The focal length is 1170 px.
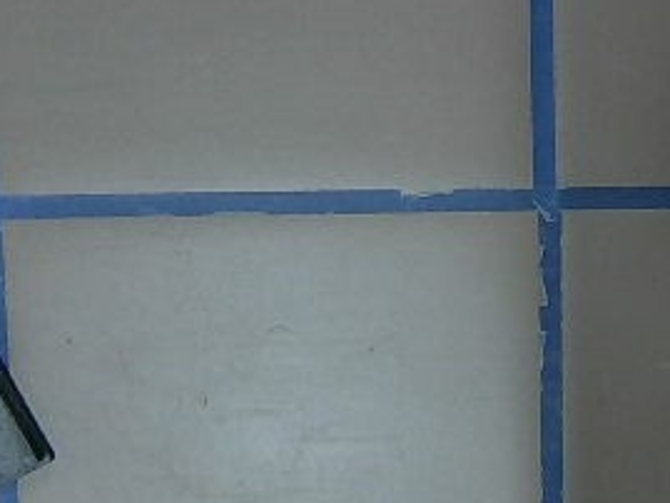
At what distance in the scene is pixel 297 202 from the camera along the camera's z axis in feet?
1.639

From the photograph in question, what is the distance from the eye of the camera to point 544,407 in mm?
497

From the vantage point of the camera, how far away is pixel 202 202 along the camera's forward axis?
506 mm

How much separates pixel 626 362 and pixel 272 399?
0.505 ft

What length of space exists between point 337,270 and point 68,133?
124 millimetres

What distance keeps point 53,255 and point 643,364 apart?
0.255m

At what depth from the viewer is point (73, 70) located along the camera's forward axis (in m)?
0.507

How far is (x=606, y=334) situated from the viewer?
490 mm

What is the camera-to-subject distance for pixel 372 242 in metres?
0.497

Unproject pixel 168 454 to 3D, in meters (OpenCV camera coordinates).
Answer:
(-0.071, 0.088, 0.521)

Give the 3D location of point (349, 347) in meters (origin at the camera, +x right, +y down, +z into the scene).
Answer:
(0.007, 0.041, 0.504)

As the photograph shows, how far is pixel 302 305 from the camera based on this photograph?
505mm

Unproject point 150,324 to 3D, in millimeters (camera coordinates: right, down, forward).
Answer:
(-77, 32, 515)

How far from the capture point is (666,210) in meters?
0.482

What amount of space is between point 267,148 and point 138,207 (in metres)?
0.060

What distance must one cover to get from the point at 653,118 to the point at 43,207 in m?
0.259

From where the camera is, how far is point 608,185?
48.5cm

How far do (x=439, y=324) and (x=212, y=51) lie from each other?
0.483 feet
